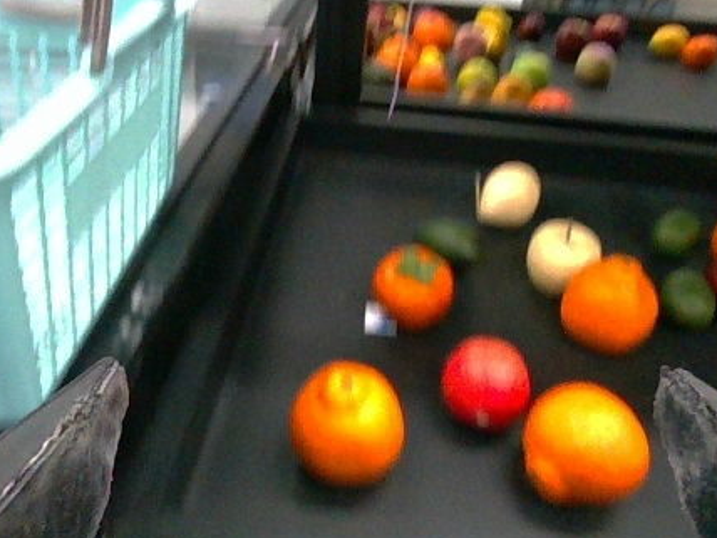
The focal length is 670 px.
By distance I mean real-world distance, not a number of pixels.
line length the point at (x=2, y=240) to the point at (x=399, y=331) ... 47 cm
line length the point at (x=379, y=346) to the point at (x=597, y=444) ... 24 cm
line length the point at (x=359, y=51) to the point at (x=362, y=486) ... 60 cm
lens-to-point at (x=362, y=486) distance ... 53 cm
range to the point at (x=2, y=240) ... 27 cm
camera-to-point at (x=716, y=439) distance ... 9 cm
